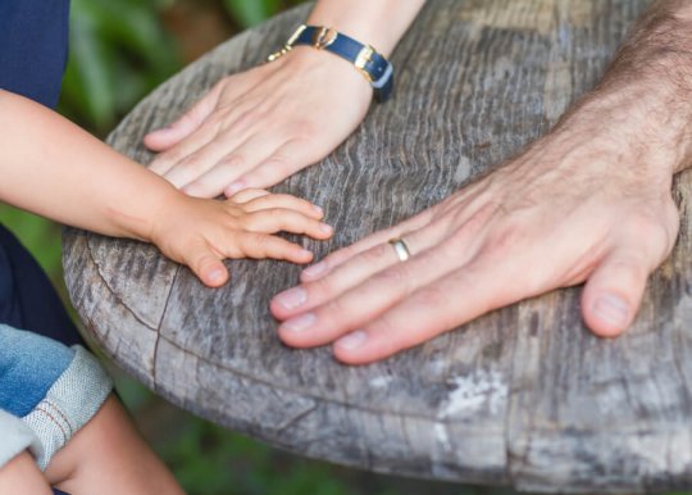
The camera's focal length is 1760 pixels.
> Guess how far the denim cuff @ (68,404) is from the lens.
1.044 meters.
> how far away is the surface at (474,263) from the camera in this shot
0.948 meters.
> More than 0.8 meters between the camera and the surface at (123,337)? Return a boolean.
True
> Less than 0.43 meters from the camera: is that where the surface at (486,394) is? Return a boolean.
False
